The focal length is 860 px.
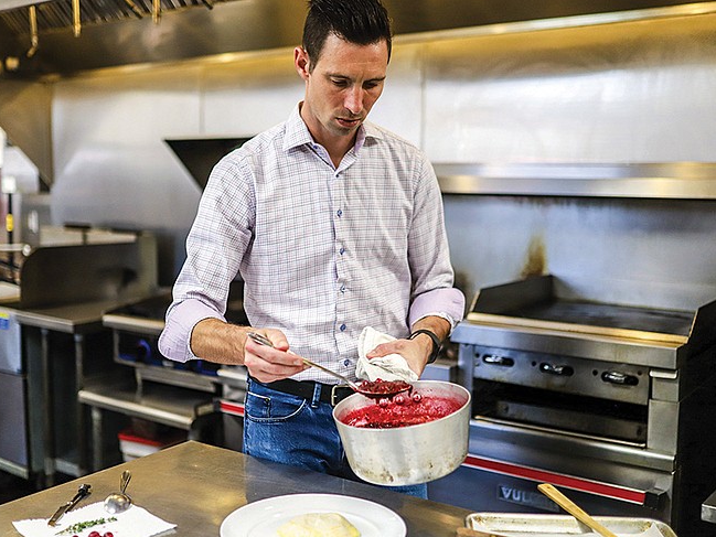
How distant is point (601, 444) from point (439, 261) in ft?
3.12

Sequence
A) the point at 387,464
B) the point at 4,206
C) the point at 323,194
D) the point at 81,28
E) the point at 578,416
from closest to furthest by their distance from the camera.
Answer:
the point at 387,464 → the point at 323,194 → the point at 578,416 → the point at 81,28 → the point at 4,206

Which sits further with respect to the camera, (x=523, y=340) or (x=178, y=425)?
(x=178, y=425)

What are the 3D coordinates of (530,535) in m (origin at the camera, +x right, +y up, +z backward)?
(0.30, -0.47, -1.51)

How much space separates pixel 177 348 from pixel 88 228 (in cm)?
352

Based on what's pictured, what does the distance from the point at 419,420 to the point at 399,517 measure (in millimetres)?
183

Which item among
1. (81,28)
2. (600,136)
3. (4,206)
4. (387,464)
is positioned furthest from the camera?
(4,206)

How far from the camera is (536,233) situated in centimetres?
361

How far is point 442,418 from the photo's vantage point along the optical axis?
153cm

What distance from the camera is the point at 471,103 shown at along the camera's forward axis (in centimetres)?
374

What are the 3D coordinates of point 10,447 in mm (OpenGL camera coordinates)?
(-1810, -931, -4412)

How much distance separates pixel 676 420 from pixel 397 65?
2054mm

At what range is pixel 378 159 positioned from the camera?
2146 millimetres

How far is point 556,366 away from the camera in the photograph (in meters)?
2.86

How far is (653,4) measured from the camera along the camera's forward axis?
319cm

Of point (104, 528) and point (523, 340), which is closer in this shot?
point (104, 528)

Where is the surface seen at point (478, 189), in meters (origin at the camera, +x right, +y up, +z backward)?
(0.48, 0.31, -3.42)

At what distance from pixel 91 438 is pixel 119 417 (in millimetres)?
179

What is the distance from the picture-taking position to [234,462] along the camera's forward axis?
196 centimetres

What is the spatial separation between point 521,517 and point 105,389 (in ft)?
9.82

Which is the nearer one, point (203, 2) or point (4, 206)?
point (203, 2)

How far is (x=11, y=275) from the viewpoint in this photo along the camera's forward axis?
221 inches

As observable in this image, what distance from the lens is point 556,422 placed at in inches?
113
